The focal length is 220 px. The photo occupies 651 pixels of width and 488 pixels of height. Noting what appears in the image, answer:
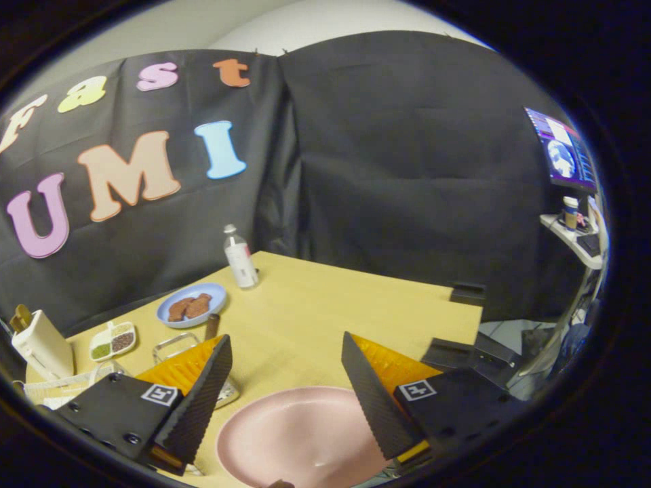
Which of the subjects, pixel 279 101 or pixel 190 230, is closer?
pixel 190 230

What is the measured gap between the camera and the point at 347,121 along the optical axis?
2.989ft

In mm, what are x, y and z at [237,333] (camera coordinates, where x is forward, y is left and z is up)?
(404, 178, -217)

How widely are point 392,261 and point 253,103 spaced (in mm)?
1246

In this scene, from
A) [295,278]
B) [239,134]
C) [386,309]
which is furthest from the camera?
[239,134]

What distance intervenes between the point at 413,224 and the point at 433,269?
0.770ft

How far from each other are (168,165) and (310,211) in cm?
79.6

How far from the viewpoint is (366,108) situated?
818 millimetres

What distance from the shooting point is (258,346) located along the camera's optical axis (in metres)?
0.363

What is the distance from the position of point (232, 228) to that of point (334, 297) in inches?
14.56

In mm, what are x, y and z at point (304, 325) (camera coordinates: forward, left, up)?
(416, 38, -187)

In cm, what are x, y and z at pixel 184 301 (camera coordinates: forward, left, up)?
(51.8, 39.5, -18.7)

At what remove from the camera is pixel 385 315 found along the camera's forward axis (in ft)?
1.345

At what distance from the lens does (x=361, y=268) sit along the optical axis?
3.694 feet

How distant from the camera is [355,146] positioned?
37.11 inches

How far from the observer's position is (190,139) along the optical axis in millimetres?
777

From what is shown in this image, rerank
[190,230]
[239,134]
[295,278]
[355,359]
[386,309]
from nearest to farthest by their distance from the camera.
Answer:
1. [355,359]
2. [386,309]
3. [295,278]
4. [190,230]
5. [239,134]

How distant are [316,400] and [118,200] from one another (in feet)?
3.171

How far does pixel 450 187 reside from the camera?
74.2 centimetres

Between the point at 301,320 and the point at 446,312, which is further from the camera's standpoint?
the point at 301,320

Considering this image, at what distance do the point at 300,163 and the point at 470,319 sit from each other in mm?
1184

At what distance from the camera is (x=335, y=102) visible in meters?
0.896

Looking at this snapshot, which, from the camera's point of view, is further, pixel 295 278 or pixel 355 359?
pixel 295 278
